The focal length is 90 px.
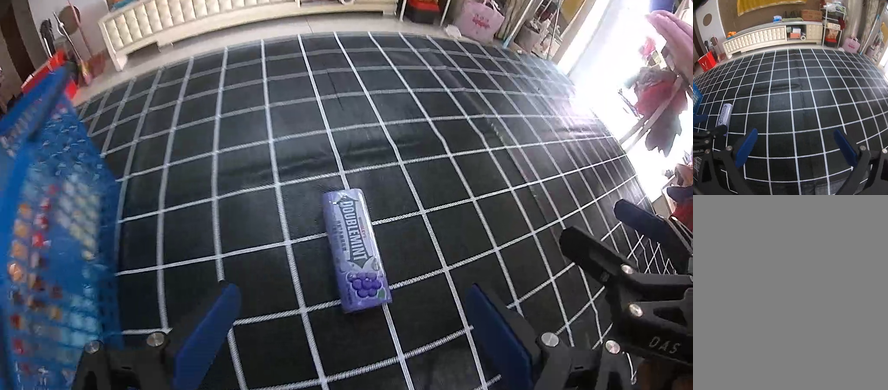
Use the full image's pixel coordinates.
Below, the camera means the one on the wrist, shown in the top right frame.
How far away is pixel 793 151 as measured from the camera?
0.494 feet

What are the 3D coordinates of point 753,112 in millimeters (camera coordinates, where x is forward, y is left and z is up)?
(203, 87, -35)

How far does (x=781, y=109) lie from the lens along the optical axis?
8.01 inches

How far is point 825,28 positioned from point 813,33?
21.6 cm

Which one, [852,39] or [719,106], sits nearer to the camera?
[719,106]

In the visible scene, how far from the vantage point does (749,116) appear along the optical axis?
0.20 m

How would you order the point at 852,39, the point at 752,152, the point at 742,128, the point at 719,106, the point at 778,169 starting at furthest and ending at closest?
the point at 852,39
the point at 719,106
the point at 742,128
the point at 752,152
the point at 778,169

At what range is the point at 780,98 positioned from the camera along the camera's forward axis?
0.728ft

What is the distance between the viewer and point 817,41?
130.5 centimetres

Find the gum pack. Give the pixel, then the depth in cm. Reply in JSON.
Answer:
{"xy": [724, 115], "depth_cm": 18.0}

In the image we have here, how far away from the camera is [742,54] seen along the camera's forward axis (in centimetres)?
134.3

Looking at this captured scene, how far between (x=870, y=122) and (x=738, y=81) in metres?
0.41

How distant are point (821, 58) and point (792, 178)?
37.6 centimetres

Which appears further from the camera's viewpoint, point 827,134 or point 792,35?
point 792,35

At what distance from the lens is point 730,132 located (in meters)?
0.17

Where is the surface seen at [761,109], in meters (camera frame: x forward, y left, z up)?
(0.208, 0.069, -0.027)

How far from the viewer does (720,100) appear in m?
0.23

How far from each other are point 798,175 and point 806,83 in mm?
218
